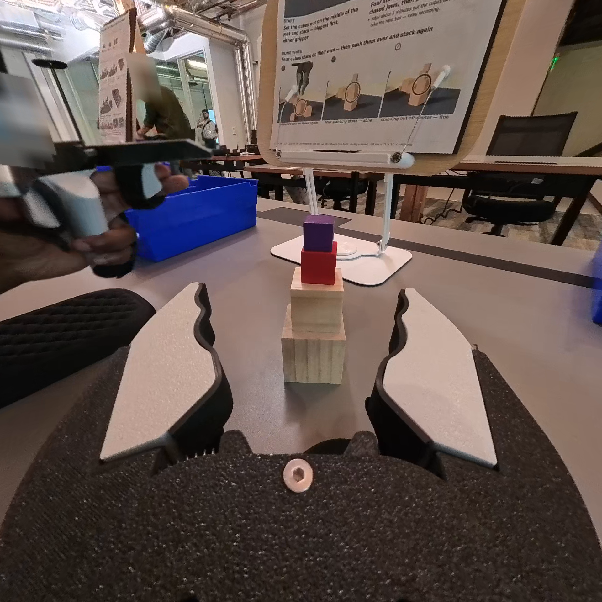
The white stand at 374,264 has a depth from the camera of 0.422 metres.
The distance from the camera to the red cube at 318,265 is 0.181 metres.
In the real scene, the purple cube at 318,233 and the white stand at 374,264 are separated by 0.276 metres, point to point.
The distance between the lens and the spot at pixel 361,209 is 3.341 metres.
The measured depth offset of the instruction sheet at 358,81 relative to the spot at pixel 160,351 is 0.240 metres.
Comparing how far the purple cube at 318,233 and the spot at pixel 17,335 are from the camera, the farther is the spot at pixel 17,335.
